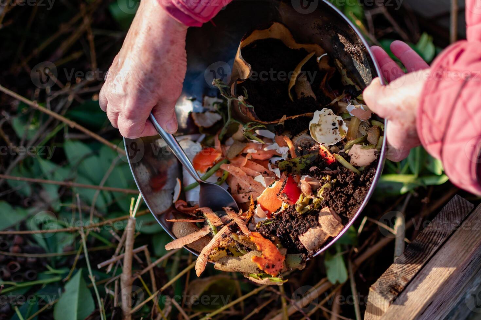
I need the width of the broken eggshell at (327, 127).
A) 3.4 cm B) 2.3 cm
A

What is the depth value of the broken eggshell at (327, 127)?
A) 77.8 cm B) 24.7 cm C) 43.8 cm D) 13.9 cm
C

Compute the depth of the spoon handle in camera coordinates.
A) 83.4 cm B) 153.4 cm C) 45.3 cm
C

